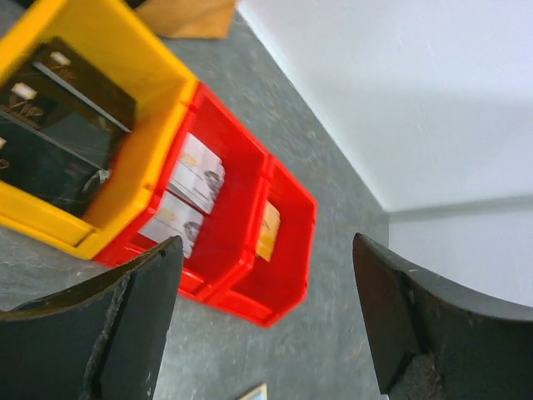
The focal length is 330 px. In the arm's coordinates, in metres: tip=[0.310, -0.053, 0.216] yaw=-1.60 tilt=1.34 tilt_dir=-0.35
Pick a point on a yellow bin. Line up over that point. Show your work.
Yellow bin: pixel (102, 29)
Spot straight below the gripper: (71, 271)
Error right in the image ≈ -0.033 m, ignoring height (the point only appears right of the landing spot because of the viewpoint)
Error up in the image ≈ 0.185 m
Image right, in the arm's axes = (cos(yaw), sin(yaw)) = (cos(-1.60), sin(-1.60)) = (-0.029, -1.000)
Image up, in the arm's axes = (-sin(yaw), cos(yaw)) = (1.000, -0.029)
Move = error right * image right + error up * image up = -0.033 * (-0.029, -1.000) + 0.185 * (1.000, -0.029) = (0.186, 0.028) m
New position = tip + move = (0.310, -0.053) + (0.186, 0.028) = (0.496, -0.025) m
Length of the move = sqrt(0.186^2 + 0.028^2) = 0.188 m
Lined up before moving (within 0.02 m)? 0.188 >= 0.02, so no
